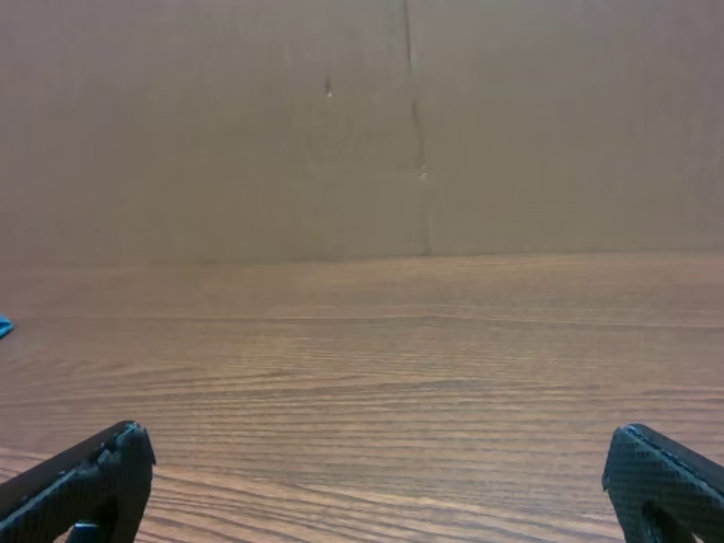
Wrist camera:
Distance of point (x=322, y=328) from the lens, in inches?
20.4
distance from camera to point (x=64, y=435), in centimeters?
42.0
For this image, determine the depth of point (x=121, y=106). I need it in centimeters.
66.0
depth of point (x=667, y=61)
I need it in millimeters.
473
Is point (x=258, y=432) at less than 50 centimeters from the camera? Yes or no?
yes
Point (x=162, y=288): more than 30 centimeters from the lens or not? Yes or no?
yes
